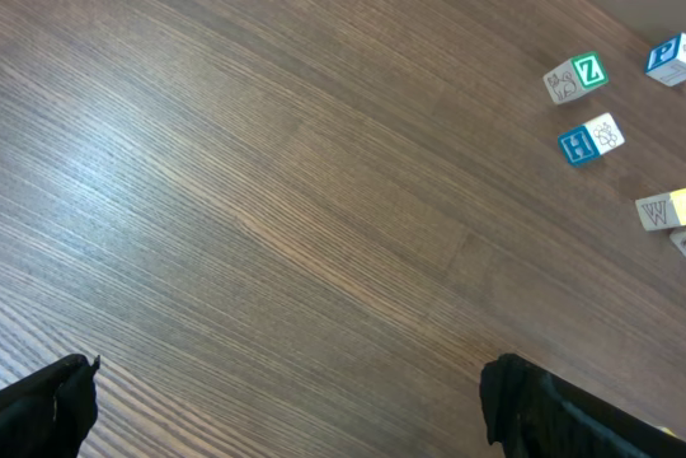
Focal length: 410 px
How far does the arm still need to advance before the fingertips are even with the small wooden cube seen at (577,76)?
The small wooden cube seen at (577,76): 0.307 m.
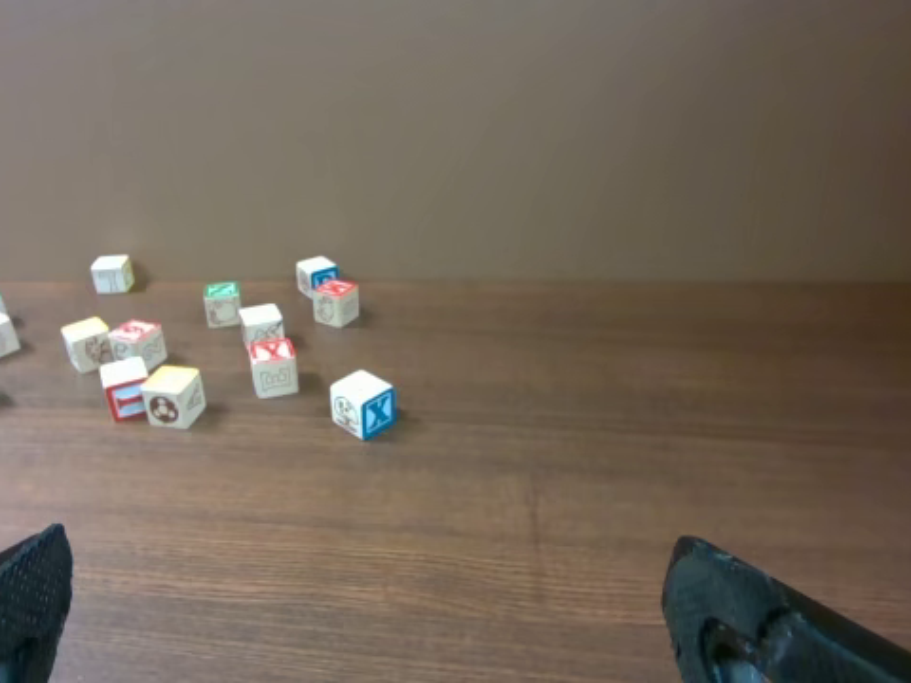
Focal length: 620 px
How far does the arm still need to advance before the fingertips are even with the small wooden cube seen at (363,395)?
The small wooden cube seen at (363,395): 0.273 m.
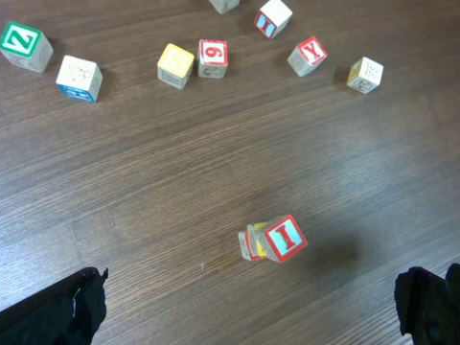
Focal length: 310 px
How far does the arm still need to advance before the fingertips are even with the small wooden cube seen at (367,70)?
The small wooden cube seen at (367,70): 0.336 m.
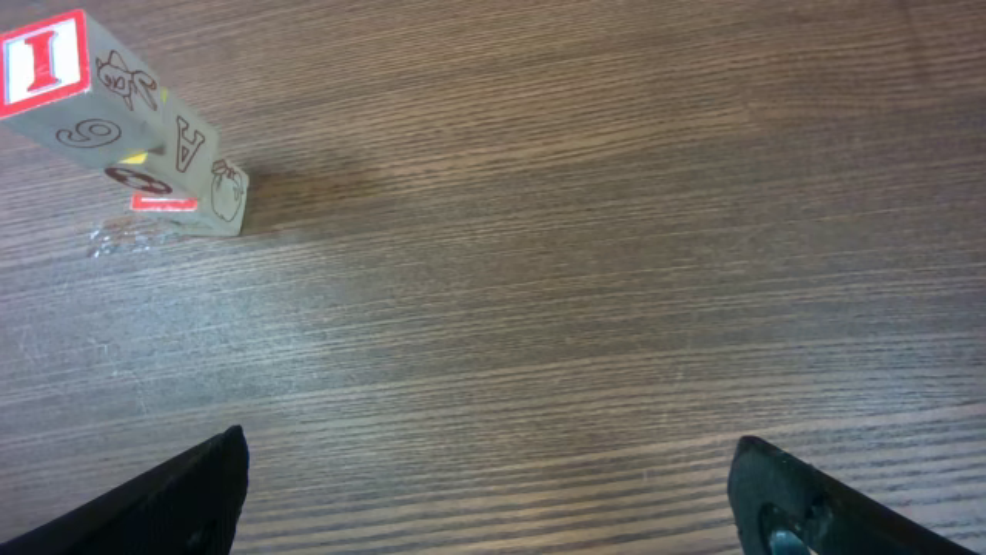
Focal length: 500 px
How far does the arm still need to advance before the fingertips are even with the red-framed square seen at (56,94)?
The red-framed square seen at (56,94): 0.076 m.
